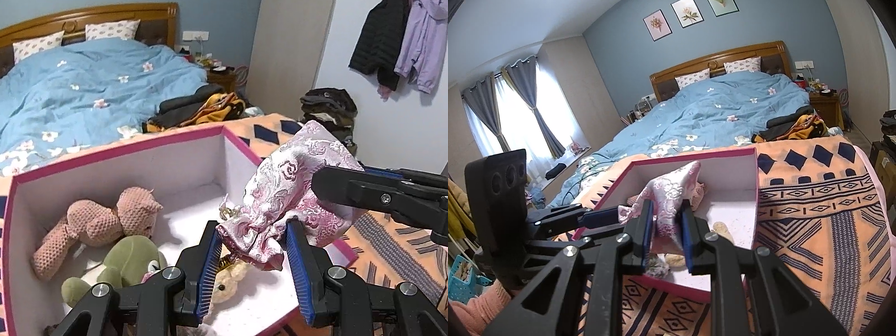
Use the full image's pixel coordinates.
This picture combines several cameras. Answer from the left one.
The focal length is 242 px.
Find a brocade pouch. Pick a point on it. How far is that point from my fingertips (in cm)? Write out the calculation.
Where the fingertips would meet: pixel (254, 229), depth: about 13.1 cm
Brocade pouch: pixel (293, 188), depth: about 13.0 cm
Forward = object depth - fingertip depth = 13.0 - 13.1 = -0.1 cm
Right of the fingertips: about 2.1 cm
Down from the fingertips: about -2.3 cm
Distance = sqrt(forward^2 + right^2 + down^2) = sqrt((-0.1)^2 + 2.1^2 + (-2.3)^2) = 3.1 cm
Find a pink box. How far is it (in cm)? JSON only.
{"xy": [116, 161], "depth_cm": 25.4}
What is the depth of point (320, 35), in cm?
159.7
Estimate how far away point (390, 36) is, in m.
1.082
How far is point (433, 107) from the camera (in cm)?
109.0
